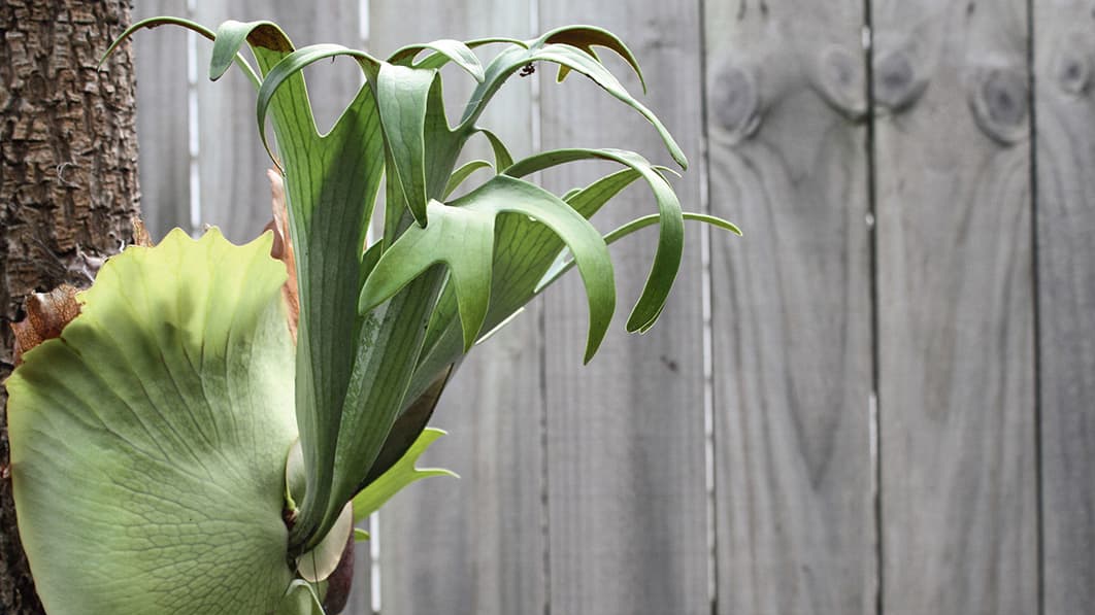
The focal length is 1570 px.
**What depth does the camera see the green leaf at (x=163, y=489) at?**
0.919 m

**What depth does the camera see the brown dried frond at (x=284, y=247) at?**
0.986 m

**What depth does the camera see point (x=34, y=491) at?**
0.903 m

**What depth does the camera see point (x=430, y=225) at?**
0.821 m

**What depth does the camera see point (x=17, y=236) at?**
1.025 m

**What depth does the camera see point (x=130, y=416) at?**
0.926 m

